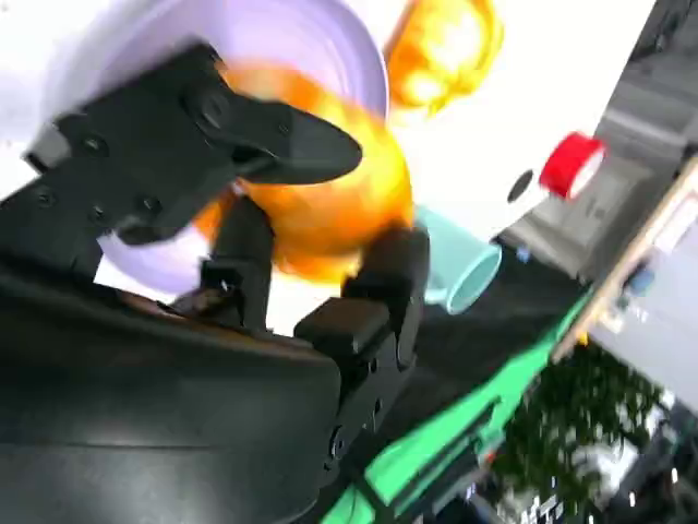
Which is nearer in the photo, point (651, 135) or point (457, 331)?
point (457, 331)

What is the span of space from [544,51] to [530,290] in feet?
2.19

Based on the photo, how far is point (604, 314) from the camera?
2.18 metres

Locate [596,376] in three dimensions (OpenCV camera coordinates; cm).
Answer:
(202.1, 90.3, 347.4)

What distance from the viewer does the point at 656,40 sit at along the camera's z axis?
2031mm

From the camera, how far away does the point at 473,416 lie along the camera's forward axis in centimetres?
91.8

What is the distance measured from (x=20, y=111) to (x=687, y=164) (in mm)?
2015

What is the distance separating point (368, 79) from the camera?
0.897ft

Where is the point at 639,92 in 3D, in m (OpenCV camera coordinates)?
(1.331, -0.799, 1.939)

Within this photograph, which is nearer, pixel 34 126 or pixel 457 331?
pixel 34 126

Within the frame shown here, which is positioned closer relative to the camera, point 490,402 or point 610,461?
point 490,402

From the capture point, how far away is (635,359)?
2182mm

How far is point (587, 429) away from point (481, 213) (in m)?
3.80

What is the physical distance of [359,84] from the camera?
27.7 cm

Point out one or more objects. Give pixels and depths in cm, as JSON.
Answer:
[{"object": "plate", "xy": [296, 45], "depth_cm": 23.8}]

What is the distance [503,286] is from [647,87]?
1.63m

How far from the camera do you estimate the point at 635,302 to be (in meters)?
2.07

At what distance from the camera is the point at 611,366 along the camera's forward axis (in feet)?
11.16
